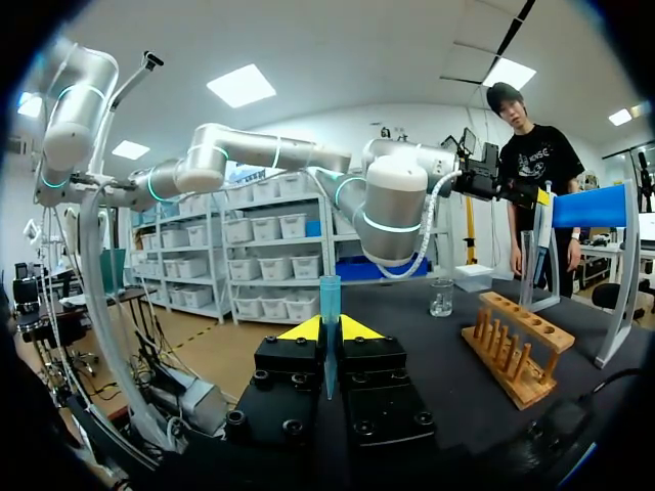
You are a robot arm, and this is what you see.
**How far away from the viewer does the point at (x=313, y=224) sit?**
Roughly 2.1 m from the viewpoint.

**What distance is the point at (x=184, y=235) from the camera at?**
Roughly 2.6 m from the viewpoint.

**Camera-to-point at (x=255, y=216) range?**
I'd say 2.6 m.

